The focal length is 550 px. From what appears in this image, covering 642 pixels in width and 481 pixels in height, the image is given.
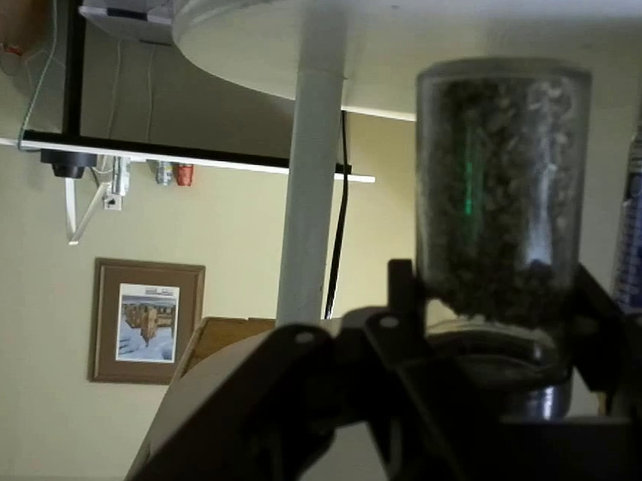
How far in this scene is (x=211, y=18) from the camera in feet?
0.810

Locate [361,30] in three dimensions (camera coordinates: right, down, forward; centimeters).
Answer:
(1.7, -8.9, 23.3)

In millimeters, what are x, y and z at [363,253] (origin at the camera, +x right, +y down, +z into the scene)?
(194, 57, 2480)

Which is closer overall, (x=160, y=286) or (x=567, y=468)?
(x=567, y=468)

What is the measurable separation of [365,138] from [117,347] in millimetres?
1426

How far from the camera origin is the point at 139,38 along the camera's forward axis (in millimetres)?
2276

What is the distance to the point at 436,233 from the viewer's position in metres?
0.139

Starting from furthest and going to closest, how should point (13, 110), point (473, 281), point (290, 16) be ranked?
1. point (13, 110)
2. point (290, 16)
3. point (473, 281)

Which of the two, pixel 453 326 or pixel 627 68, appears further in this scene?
pixel 627 68

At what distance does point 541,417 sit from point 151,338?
259.4cm

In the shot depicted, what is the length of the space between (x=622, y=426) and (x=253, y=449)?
62 mm

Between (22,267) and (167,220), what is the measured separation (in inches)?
24.30

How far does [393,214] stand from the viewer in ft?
8.062

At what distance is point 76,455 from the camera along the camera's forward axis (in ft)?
8.694

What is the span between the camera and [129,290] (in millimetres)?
2523

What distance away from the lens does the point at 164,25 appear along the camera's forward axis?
2.012m

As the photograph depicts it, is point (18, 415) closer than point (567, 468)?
No

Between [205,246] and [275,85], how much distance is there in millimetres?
2118

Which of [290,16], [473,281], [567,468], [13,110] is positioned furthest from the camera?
[13,110]

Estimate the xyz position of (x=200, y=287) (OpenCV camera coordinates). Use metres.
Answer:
(-0.527, 0.210, 2.539)

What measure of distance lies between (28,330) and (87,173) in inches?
29.81

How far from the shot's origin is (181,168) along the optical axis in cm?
242.5

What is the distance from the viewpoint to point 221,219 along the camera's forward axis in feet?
8.168
